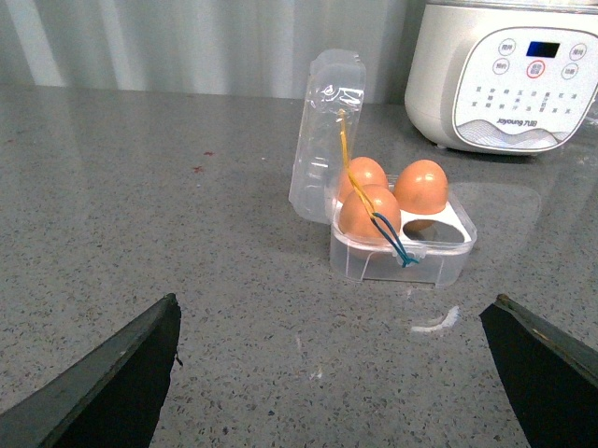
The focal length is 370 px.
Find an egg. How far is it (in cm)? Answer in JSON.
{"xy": [420, 191], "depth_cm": 28.0}
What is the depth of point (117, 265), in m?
0.26
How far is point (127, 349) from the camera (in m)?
0.08
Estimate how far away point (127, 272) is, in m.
0.26
